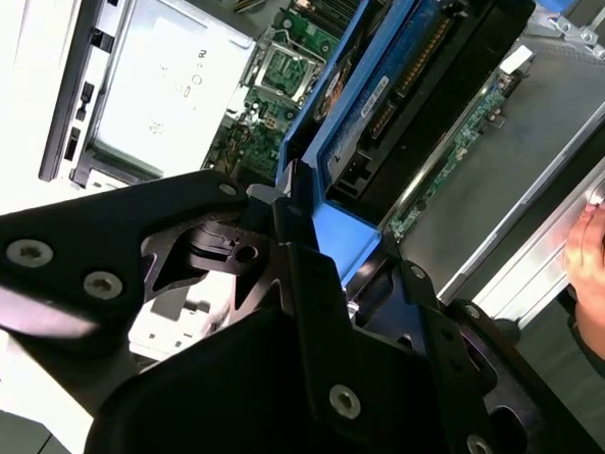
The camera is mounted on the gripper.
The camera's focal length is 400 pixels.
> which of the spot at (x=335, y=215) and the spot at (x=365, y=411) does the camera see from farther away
spot at (x=335, y=215)
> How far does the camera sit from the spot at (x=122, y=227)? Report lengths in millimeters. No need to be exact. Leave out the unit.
81
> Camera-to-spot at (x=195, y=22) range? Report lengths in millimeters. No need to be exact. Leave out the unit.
258
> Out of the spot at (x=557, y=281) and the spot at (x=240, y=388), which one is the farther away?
spot at (x=557, y=281)
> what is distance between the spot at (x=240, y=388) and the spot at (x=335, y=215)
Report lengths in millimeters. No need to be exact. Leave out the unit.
78
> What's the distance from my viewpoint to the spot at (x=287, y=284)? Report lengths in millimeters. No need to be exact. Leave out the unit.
88
